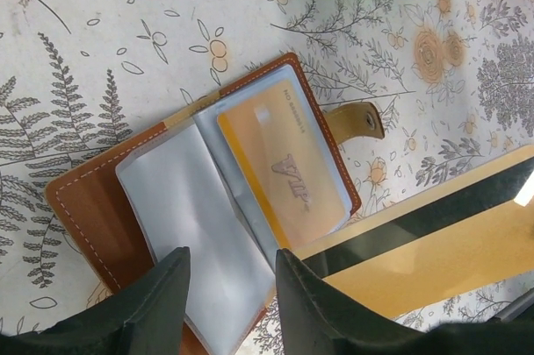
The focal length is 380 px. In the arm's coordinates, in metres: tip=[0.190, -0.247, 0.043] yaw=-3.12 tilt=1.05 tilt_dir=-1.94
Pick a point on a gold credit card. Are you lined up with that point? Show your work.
Gold credit card: pixel (269, 133)
Going straight down, the gripper lands at: (209, 252)
Error right in the picture ≈ 0.035 m
Error up in the picture ≈ 0.058 m
Picture right, in the arm's axes = (cos(yaw), sin(yaw)) = (cos(-3.12), sin(-3.12)) = (-1.000, -0.022)
Picture up, in the arm's axes = (-sin(yaw), cos(yaw)) = (0.022, -1.000)
Move = error right × picture right + error up × picture up = 0.035 × (-1.000, -0.022) + 0.058 × (0.022, -1.000) = (-0.034, -0.059) m
New position = tip + move = (0.190, -0.247) + (-0.034, -0.059) = (0.156, -0.306) m
Distance to move = √((-0.034)² + (-0.059)²) = 0.068 m
Lined up (within 0.02 m)? 0.068 ≥ 0.02, so no
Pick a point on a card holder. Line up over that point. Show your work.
Card holder: pixel (85, 195)
Going straight down, the gripper lands at: (209, 252)
Error right in the picture ≈ -0.054 m
Error up in the picture ≈ 0.022 m
Picture right, in the arm's axes = (cos(yaw), sin(yaw)) = (cos(-3.12), sin(-3.12)) = (-1.000, -0.022)
Picture up, in the arm's axes = (-sin(yaw), cos(yaw)) = (0.022, -1.000)
Move = error right × picture right + error up × picture up = -0.054 × (-1.000, -0.022) + 0.022 × (0.022, -1.000) = (0.054, -0.021) m
New position = tip + move = (0.190, -0.247) + (0.054, -0.021) = (0.244, -0.268) m
Distance to move = √(0.054² + (-0.021)²) = 0.058 m
Already lined up (within 0.02 m)? 0.058 ≥ 0.02, so no
